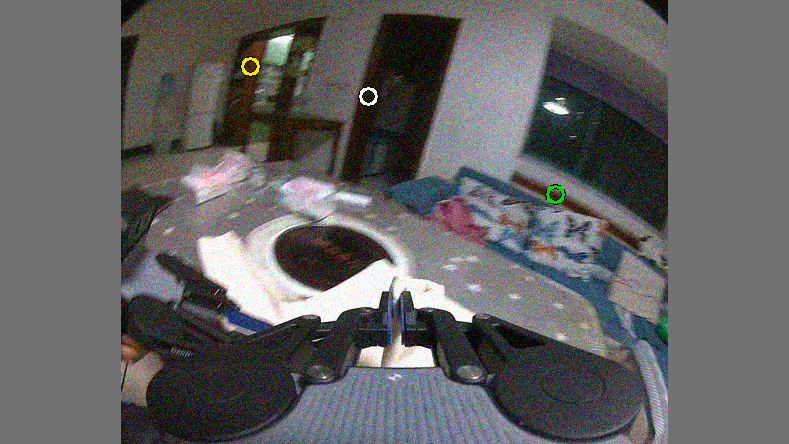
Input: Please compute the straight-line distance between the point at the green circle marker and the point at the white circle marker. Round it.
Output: It comes to 201 cm.
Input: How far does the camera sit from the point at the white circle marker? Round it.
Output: Around 227 cm.
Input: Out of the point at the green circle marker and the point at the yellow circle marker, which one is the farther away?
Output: The point at the yellow circle marker is further.
